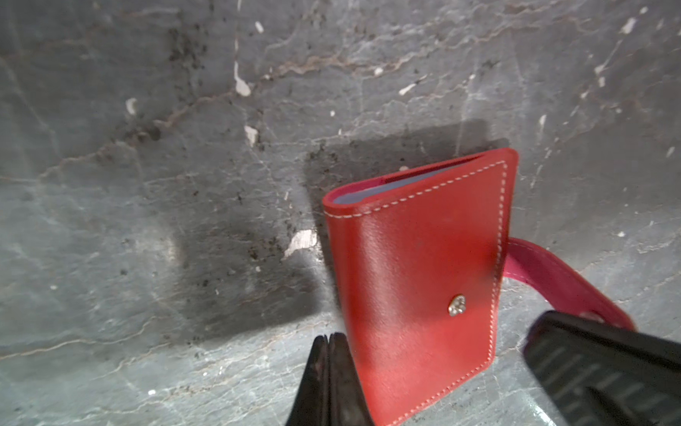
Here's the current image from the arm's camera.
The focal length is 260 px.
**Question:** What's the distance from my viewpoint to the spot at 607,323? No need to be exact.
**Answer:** 9 centimeters

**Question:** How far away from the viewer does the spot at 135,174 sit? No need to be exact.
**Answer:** 7 centimeters

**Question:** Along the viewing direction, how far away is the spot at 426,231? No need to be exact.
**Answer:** 9 centimeters

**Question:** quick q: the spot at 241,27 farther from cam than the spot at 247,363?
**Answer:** Nope

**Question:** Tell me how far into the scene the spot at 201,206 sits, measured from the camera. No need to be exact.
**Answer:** 8 centimeters

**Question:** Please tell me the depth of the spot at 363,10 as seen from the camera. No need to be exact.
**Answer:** 7 centimeters

